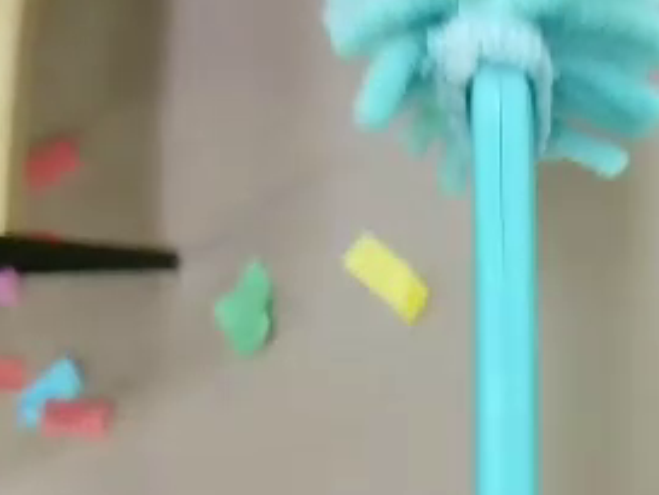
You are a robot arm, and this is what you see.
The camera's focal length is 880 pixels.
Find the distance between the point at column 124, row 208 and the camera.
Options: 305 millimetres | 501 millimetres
501 millimetres
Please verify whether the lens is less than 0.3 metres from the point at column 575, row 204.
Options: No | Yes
No
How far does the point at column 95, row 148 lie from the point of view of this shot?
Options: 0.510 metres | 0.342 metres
0.510 metres
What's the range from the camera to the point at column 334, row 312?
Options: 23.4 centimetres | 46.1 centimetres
46.1 centimetres
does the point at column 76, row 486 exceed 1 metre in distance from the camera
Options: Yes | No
No
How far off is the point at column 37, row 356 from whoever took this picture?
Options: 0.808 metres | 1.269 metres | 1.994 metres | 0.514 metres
0.514 metres
